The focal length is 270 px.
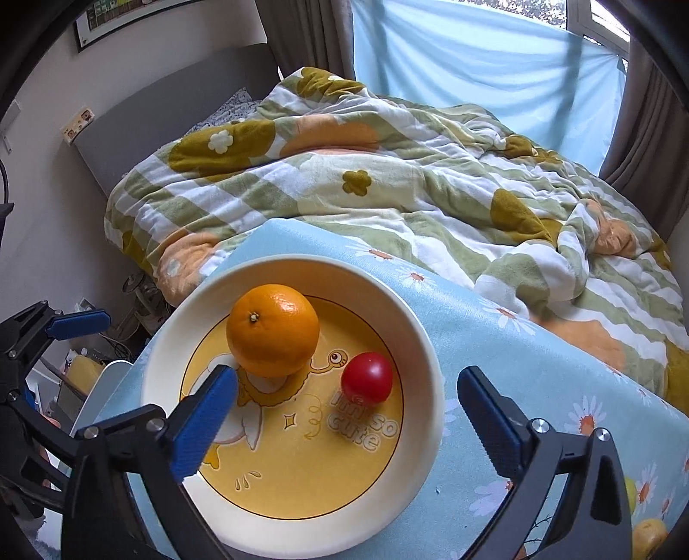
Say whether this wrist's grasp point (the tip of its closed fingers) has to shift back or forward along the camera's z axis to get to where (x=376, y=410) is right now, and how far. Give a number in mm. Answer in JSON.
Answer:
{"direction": "forward", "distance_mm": 24}

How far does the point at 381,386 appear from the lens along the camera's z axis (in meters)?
0.14

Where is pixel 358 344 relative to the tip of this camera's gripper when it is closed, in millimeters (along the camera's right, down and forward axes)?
(8, -3, 50)

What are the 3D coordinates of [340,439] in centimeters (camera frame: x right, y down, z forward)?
(-0.3, 8.9, 14.6)

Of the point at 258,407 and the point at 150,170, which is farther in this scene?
the point at 150,170

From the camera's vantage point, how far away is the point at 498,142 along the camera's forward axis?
66.1cm

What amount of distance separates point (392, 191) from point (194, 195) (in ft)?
1.66

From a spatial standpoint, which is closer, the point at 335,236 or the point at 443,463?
the point at 443,463

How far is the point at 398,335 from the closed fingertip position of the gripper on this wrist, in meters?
0.05

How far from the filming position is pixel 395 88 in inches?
41.26

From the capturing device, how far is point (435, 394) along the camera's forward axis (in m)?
0.13

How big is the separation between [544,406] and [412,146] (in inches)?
27.35

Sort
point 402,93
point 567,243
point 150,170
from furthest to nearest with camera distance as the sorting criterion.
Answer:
point 402,93
point 150,170
point 567,243

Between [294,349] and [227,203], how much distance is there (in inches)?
22.29

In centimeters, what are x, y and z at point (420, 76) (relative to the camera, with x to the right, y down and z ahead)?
(36.6, -106.4, 92.3)

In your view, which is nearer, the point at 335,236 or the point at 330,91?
the point at 335,236

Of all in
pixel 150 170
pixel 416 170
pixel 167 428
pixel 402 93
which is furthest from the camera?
pixel 402 93

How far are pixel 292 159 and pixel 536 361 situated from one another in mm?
644

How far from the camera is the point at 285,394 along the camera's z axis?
0.542ft

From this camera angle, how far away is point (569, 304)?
0.36 m

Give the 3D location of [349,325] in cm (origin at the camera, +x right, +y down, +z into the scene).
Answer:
(0.3, 2.2, 18.7)

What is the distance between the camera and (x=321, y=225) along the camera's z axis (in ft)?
1.73

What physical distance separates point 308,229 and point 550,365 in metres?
0.27

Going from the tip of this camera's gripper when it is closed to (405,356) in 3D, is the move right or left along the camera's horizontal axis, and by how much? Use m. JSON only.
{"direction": "right", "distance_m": 0.036}

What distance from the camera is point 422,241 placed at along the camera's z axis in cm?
43.8

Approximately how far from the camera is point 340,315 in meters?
0.19

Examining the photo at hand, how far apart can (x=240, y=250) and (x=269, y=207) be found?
0.36 metres
